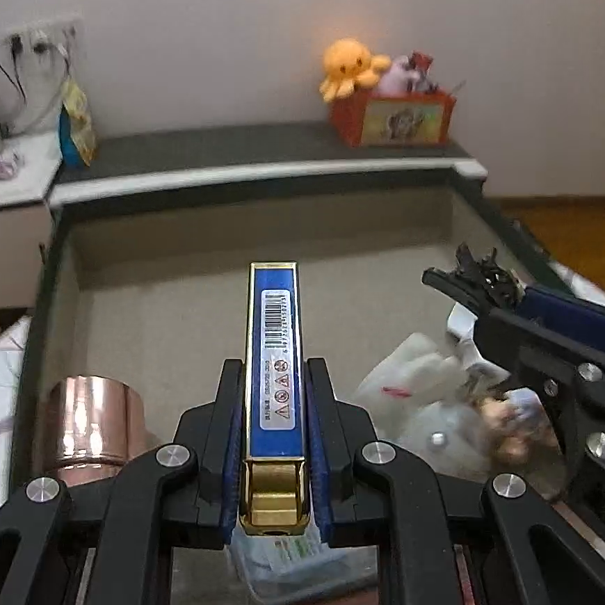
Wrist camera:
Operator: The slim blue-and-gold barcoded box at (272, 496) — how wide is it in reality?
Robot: Somewhere near 1.4 cm.
